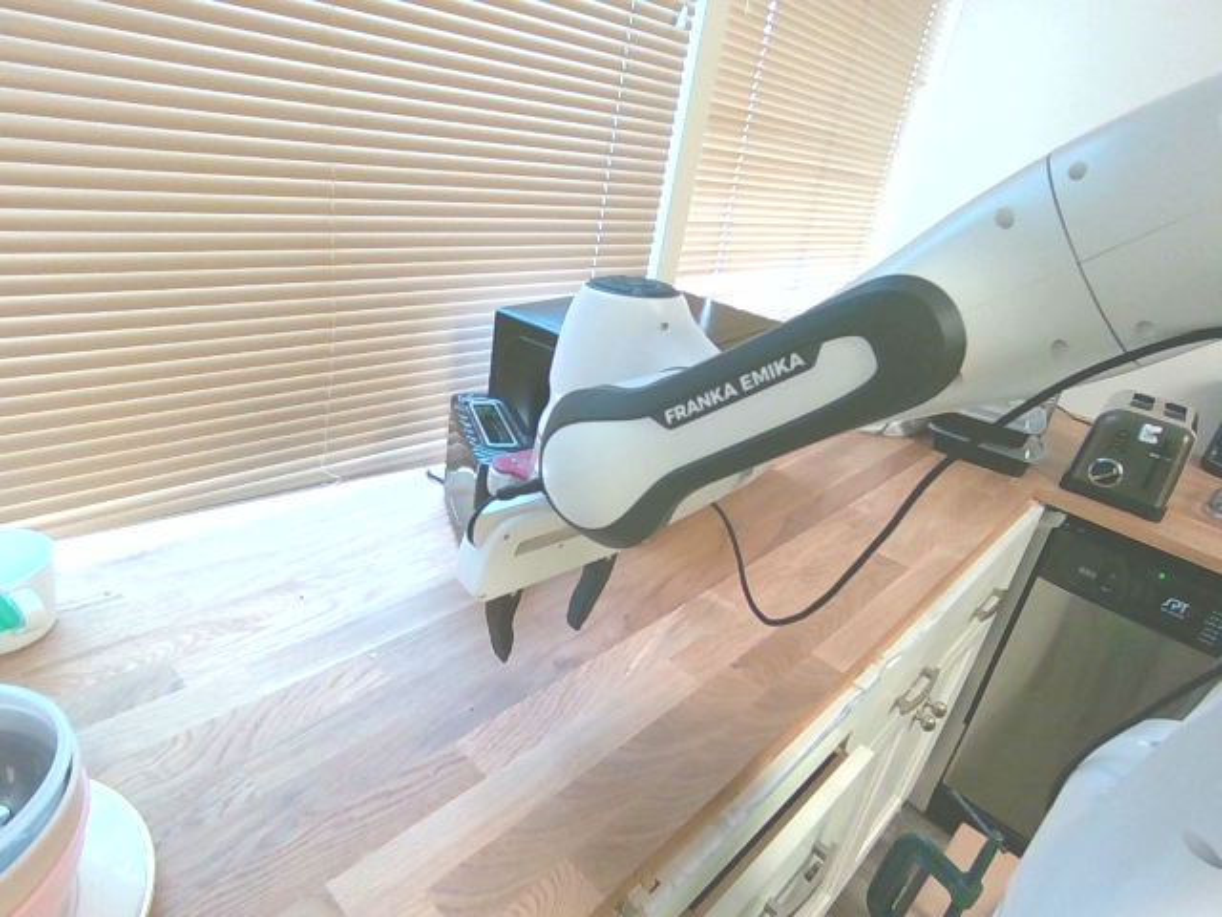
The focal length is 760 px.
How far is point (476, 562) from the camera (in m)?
0.578
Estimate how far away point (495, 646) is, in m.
0.676
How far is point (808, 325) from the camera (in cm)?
36.7
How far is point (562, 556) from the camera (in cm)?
63.3
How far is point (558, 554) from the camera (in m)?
0.628
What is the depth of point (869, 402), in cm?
35.8
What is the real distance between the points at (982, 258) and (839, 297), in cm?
6.4
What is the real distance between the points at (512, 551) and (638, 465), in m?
0.195
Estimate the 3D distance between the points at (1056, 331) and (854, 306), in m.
0.088
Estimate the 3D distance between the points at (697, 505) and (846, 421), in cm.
13.4
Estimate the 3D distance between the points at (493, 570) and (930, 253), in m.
0.374
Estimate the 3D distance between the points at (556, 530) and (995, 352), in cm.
36.0
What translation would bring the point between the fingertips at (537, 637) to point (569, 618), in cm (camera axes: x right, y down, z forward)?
2.9, -1.2, 2.6
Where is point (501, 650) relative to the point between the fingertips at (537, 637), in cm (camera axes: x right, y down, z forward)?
-2.8, 0.2, -4.2
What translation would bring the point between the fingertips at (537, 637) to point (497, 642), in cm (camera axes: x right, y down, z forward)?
-3.1, -0.5, -4.1
